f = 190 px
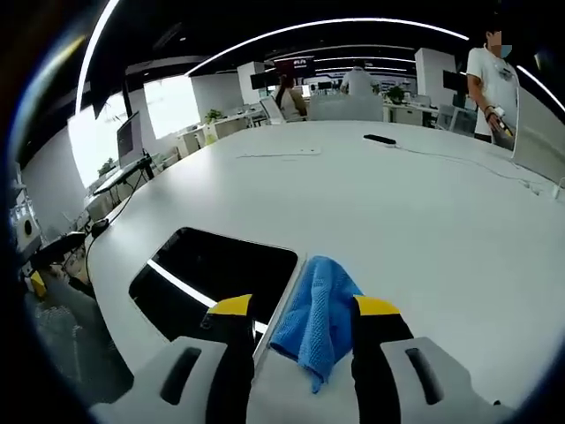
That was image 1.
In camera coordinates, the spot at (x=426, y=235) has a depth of 20 cm.
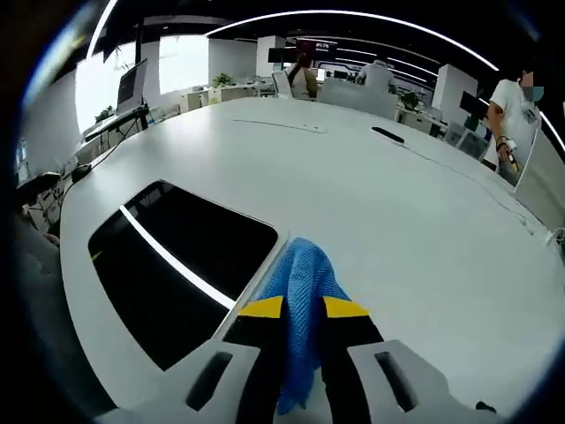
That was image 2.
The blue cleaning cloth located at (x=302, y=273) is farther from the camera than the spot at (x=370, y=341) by 5 cm.
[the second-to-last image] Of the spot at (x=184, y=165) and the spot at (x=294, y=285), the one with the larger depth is the spot at (x=184, y=165).
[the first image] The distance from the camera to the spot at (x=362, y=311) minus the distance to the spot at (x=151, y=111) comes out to -324 cm.
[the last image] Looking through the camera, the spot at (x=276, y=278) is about 12 cm away.
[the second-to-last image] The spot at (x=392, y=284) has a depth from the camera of 16 cm.
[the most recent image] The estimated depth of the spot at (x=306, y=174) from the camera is 26 cm.
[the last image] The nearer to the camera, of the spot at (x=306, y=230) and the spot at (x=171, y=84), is the spot at (x=306, y=230).
